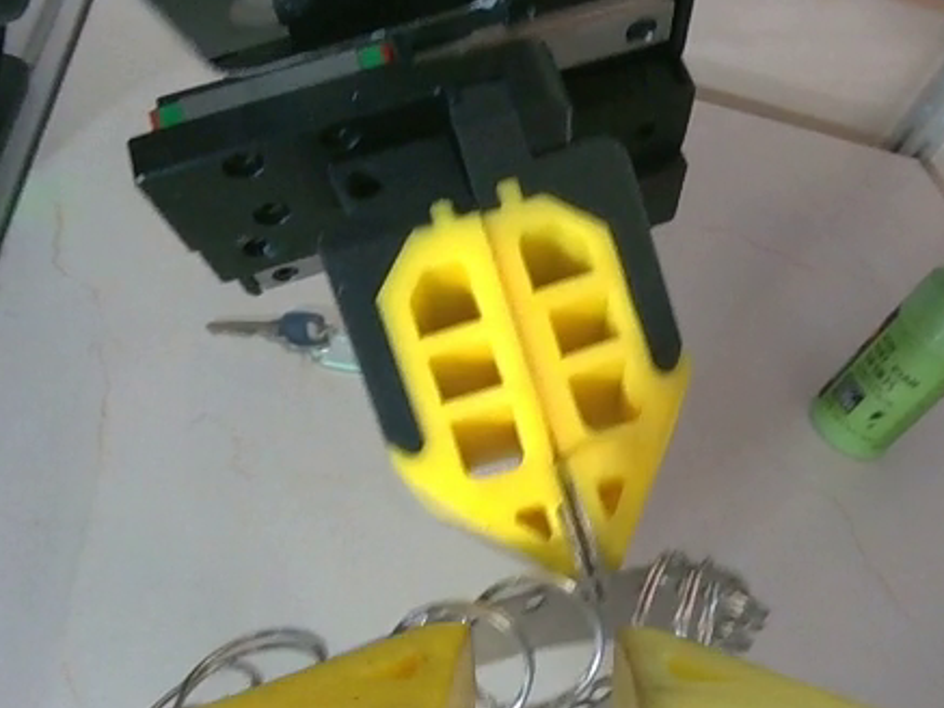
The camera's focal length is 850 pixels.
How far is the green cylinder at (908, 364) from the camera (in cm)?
43.0
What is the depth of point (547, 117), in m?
0.140
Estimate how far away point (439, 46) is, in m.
0.145
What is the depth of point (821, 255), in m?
0.622
